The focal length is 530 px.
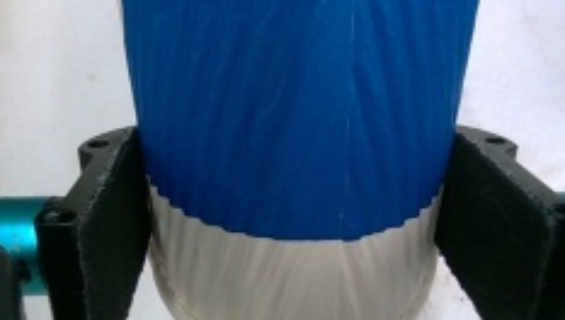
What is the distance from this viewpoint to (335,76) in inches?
2.96

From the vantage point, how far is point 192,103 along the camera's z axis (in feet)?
0.263

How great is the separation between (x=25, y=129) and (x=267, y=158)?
17.0cm

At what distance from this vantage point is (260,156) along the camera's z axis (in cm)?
8.0

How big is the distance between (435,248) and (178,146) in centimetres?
5.8

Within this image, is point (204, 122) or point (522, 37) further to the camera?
point (522, 37)

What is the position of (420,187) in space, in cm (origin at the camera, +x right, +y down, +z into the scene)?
(2.4, 0.5, 9.3)

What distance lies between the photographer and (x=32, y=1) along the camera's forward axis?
24.1 cm

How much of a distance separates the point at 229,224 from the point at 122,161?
0.023 m

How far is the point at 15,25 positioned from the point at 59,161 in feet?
0.236

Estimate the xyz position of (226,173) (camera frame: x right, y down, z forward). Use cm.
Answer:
(-0.9, 0.2, 8.3)

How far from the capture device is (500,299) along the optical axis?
89mm

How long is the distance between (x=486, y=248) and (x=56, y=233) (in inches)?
2.76

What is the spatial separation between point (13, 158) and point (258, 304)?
0.160 m

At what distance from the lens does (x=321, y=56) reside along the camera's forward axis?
74 mm

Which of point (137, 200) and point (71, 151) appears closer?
point (137, 200)

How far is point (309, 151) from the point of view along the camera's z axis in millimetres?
79

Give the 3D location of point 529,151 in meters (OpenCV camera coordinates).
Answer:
(0.111, -0.003, 0.245)

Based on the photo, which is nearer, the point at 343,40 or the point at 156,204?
the point at 343,40

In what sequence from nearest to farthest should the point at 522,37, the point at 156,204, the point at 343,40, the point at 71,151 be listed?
1. the point at 343,40
2. the point at 156,204
3. the point at 71,151
4. the point at 522,37

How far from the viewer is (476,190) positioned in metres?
0.095

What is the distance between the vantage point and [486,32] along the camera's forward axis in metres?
0.271

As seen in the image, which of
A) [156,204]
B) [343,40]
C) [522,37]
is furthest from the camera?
[522,37]
